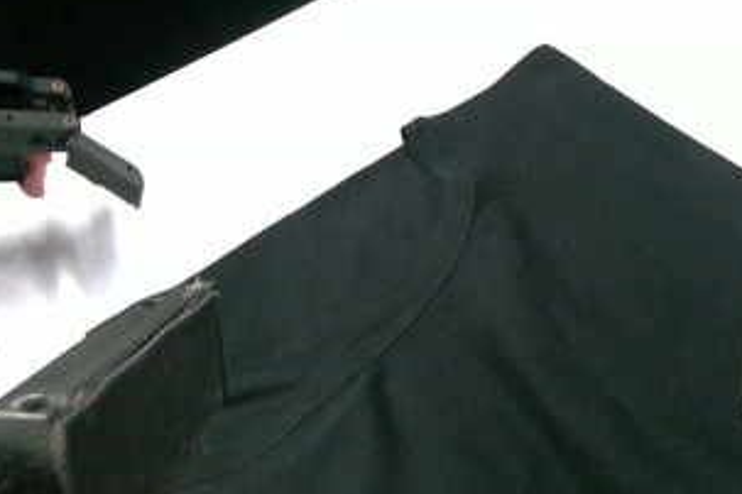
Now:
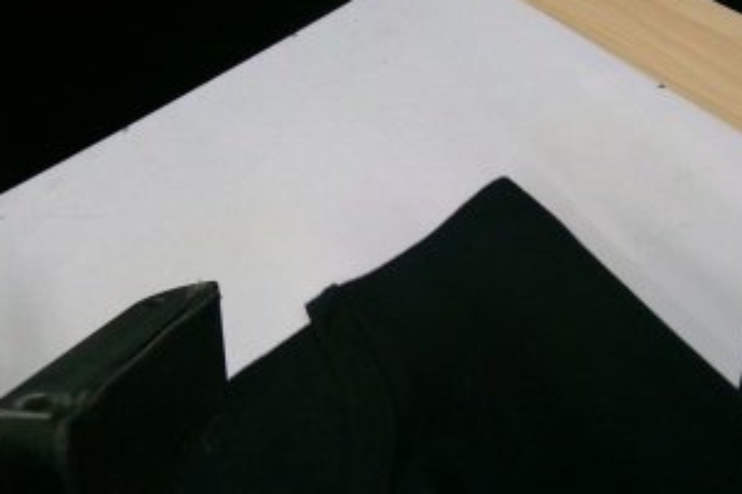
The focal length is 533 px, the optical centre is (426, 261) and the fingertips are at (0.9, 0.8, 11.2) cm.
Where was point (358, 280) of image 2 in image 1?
[438, 114]
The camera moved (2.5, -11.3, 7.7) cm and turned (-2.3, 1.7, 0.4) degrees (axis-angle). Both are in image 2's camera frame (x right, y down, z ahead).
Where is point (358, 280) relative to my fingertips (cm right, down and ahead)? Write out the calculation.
Match in image 1: (438, 114)
Lens distortion: small
Corrected for the turn = (438, 114) rotated by (2.3, -1.7, -0.4) degrees = (421, 91)
Disparity in y = 91 - 280 = -189 px
Pixels from centre = 91 - 261 = -170 px
Depth = (focal length * move down - pixels from centre * move ahead) / disparity = (533 * (-11.3) - (-170) * 7.7) / (-189) = (-6022.9 - (-1309)) / (-189) = -4713.9 / (-189) = 24.9 cm
Right of the camera = (x - centre x) * depth / focal length = (358 - 426) * 24.9 / 533 = -3.2 cm
Down from the camera = (y - centre y) * depth / focal length = (280 - 261) * 24.9 / 533 = 0.9 cm
Offset = (right, down, depth) - fingertips = (-3.2, 0.9, 24.9) - (0.9, 0.8, 11.2) = (-4.1, 0.1, 13.7) cm
Would closing now pinch that exact spot? no
